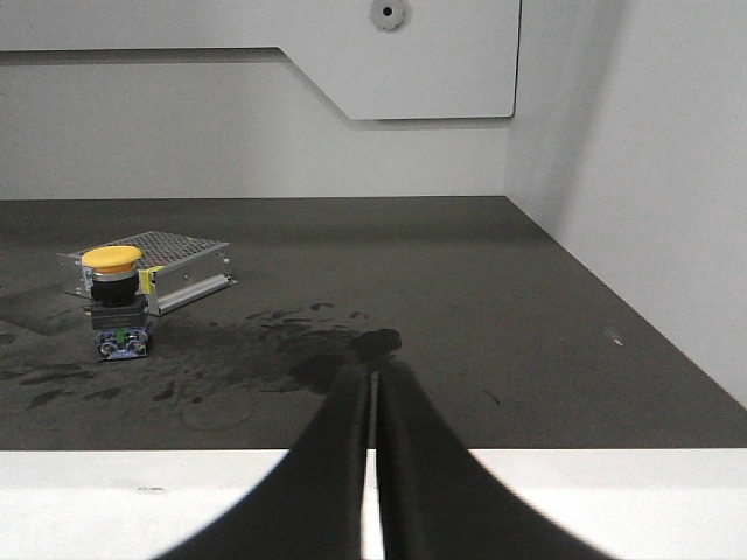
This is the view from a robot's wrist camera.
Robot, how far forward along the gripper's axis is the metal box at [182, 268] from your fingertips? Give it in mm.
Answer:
approx. 377 mm
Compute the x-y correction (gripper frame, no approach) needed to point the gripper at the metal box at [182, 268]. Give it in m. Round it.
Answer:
0.17 m left and 0.12 m down
